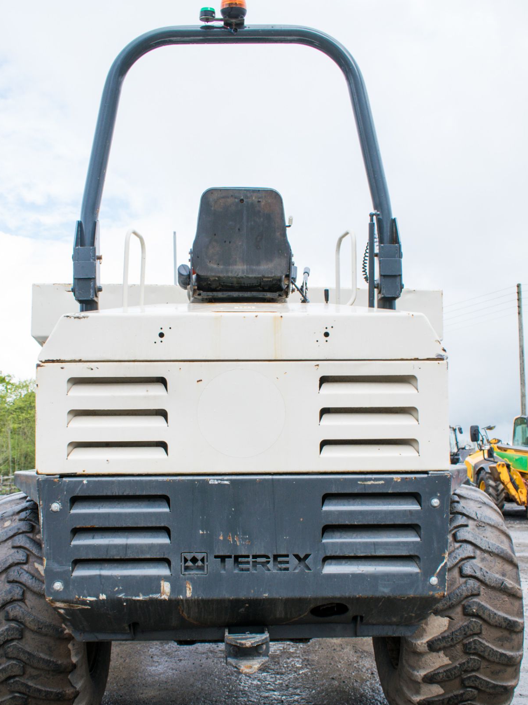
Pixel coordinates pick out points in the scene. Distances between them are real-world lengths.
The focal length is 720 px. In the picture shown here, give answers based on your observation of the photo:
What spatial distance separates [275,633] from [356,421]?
37.7 inches

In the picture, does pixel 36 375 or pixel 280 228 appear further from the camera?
pixel 280 228

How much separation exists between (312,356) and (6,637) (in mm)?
1743

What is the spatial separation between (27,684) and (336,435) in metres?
1.72

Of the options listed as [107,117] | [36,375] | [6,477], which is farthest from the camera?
[6,477]

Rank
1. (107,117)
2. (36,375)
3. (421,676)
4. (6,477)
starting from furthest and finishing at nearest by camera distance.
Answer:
(6,477)
(107,117)
(421,676)
(36,375)

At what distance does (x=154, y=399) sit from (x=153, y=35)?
86.6 inches

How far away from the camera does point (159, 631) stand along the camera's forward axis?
9.51 feet

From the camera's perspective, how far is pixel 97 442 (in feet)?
8.86

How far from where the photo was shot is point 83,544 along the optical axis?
2.68 metres

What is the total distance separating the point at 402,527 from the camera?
9.10 feet

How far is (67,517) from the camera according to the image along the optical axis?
2671 mm

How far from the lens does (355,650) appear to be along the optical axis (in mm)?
5151

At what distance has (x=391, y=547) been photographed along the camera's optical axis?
2740 mm

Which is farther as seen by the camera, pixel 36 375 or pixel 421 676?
pixel 421 676

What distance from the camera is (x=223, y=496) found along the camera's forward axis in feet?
8.78

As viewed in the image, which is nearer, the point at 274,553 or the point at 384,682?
the point at 274,553

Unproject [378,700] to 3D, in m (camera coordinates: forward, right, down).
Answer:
(4.00, 0.63, 1.92)

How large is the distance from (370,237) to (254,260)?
2.04 ft

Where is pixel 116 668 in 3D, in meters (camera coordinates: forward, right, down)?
(4.65, -0.95, 2.04)

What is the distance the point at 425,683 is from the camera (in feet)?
10.4

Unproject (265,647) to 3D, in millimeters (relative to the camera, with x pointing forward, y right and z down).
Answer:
(2800, 7, 1144)

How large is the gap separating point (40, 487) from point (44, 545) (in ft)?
0.74
